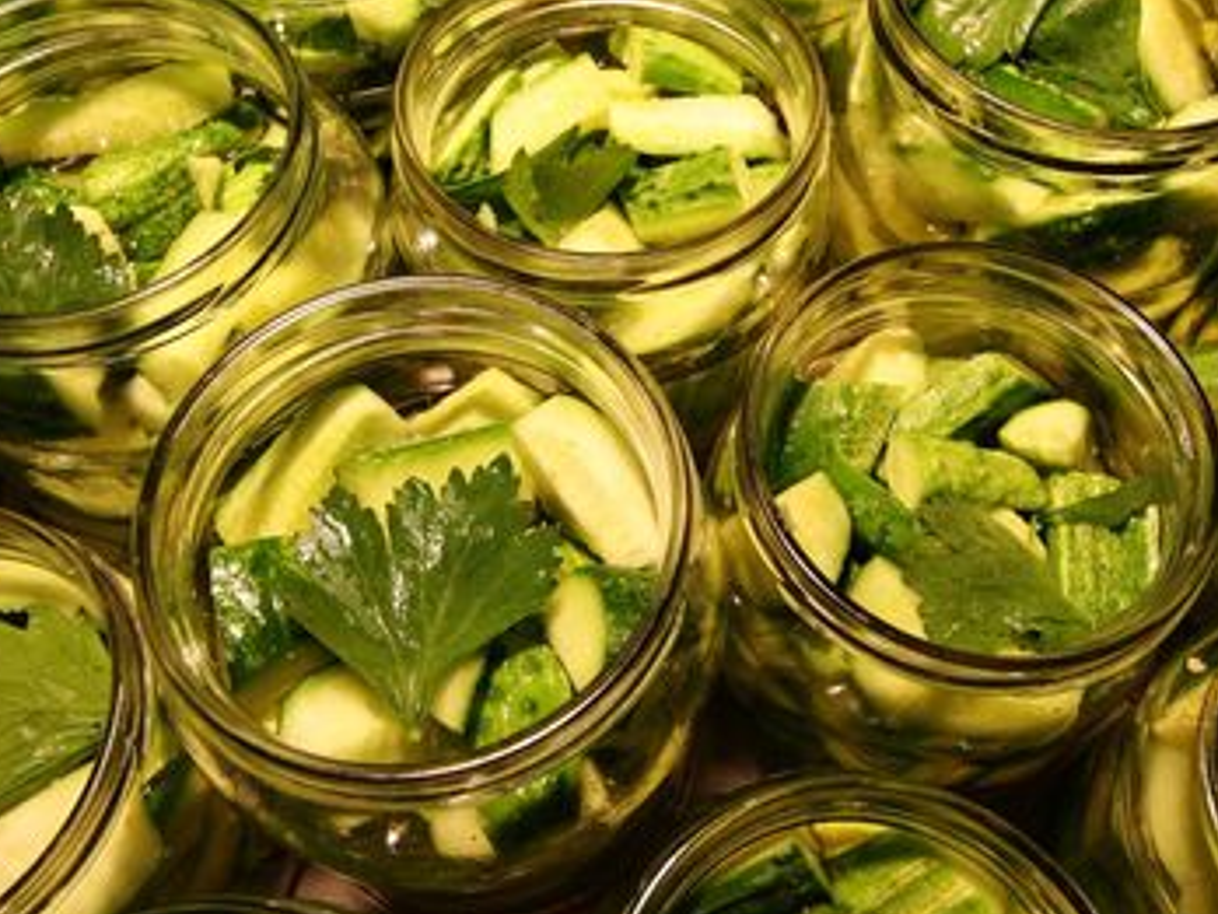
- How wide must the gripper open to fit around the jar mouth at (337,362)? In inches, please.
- 3.3 in
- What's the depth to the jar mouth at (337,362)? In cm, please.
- 33.0 cm
